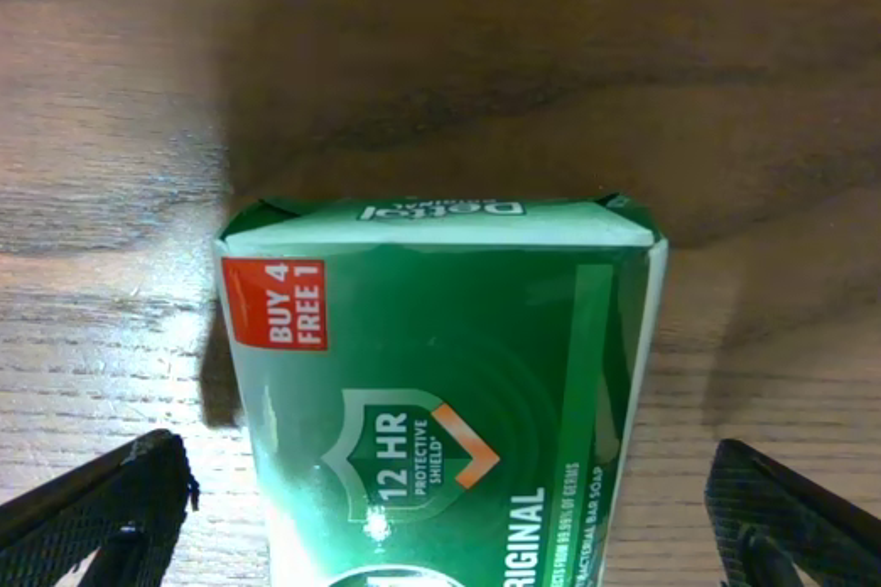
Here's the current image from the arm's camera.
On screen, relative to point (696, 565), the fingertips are higher.
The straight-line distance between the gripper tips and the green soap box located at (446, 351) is 4 centimetres.
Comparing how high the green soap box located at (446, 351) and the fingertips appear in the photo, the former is higher.
